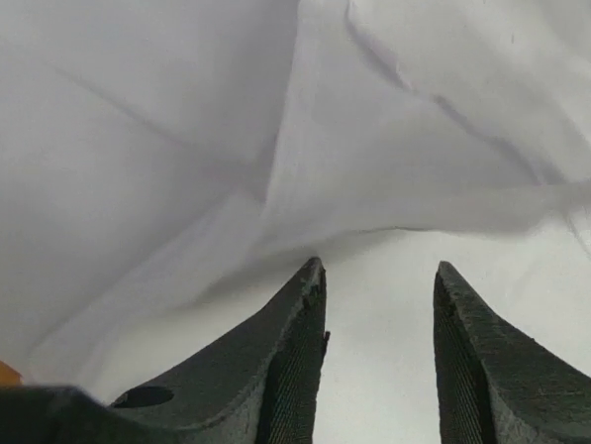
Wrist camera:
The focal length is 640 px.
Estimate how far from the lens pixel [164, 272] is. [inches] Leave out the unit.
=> 8.1
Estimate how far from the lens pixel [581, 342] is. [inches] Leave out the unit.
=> 9.9
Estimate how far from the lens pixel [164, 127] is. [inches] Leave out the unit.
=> 7.9
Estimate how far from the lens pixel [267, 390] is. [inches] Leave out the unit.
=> 3.1
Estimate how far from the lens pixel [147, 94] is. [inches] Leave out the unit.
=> 7.8
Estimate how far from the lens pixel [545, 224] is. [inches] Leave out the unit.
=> 9.2
